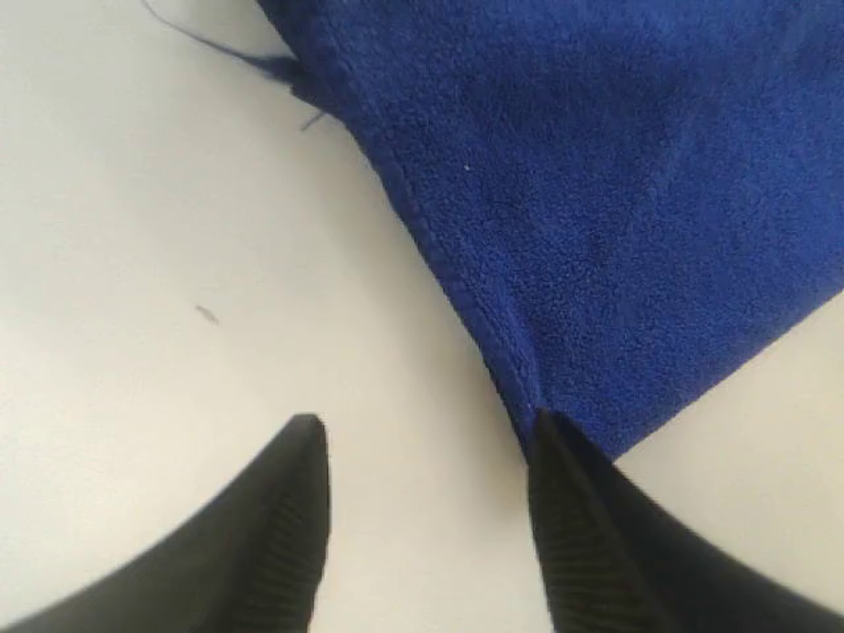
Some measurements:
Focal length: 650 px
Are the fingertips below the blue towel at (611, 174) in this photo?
yes
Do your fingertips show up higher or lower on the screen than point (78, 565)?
higher
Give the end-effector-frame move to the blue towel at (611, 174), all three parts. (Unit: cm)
5.5 cm to the right, 3.6 cm up, 9.0 cm forward
